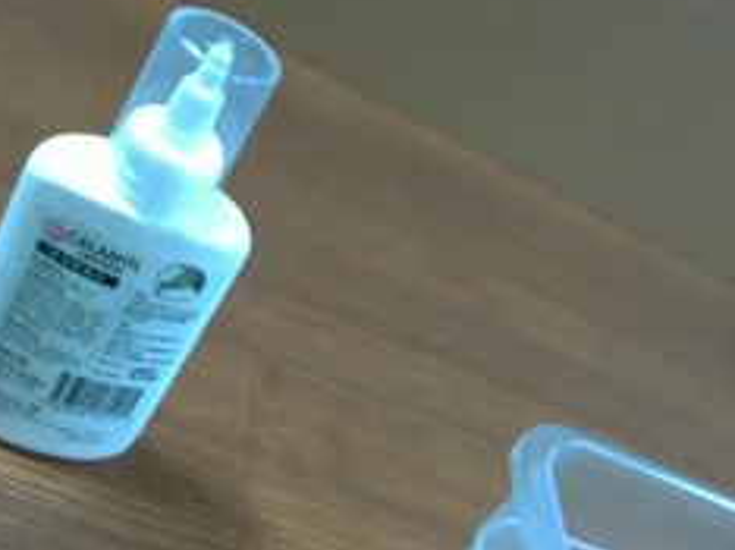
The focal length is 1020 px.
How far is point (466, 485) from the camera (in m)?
0.403
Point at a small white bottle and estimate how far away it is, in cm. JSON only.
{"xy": [120, 246], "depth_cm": 25.9}
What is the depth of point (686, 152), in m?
0.649
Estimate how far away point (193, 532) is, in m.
0.318
